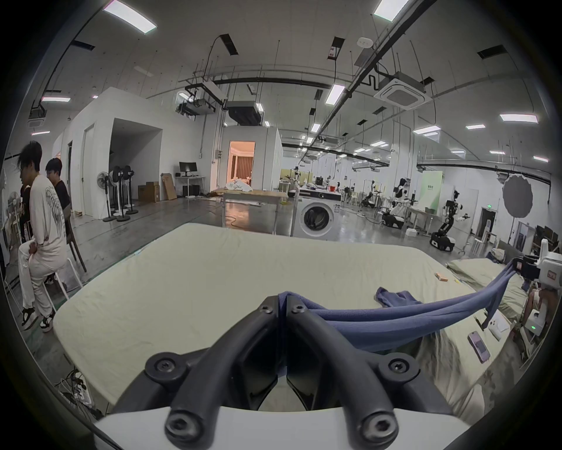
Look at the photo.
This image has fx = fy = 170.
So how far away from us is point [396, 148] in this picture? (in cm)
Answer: ~560 cm.
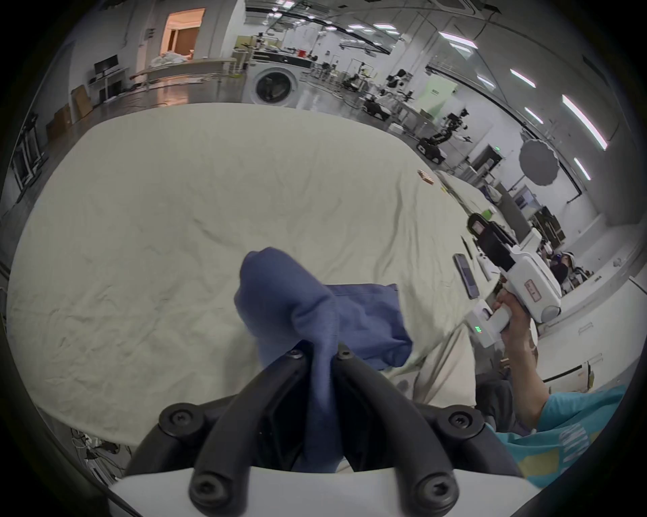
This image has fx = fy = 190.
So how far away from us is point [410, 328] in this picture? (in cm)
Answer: ~35 cm.
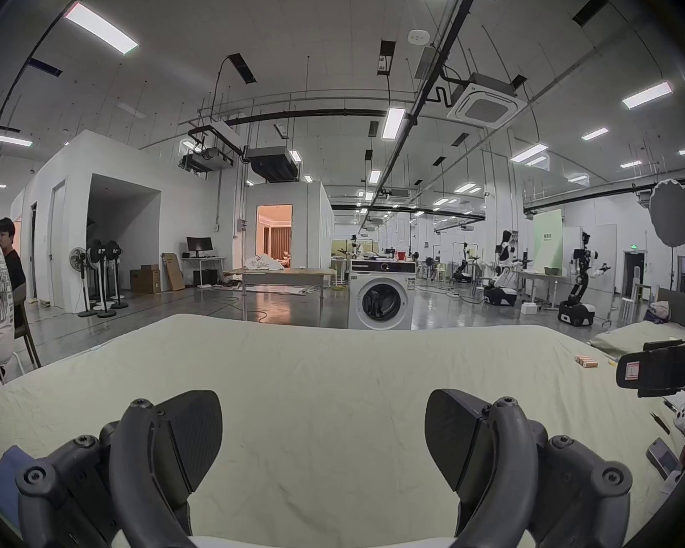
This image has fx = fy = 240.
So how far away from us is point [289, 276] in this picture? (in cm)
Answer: ~200 cm.
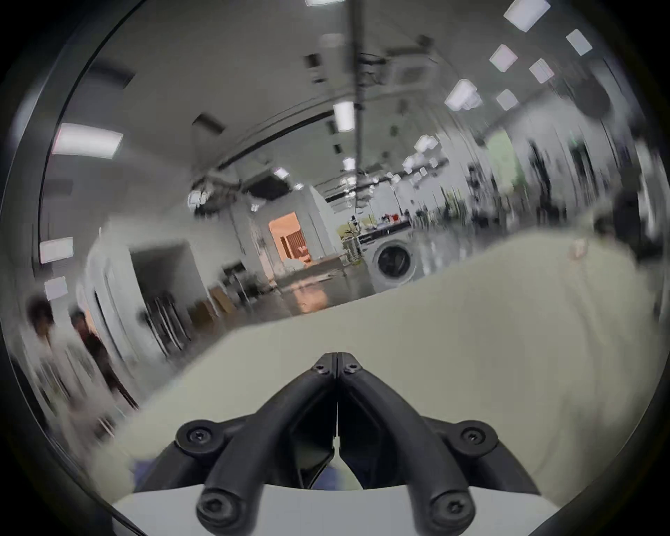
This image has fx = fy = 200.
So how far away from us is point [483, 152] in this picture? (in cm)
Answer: ~494 cm.
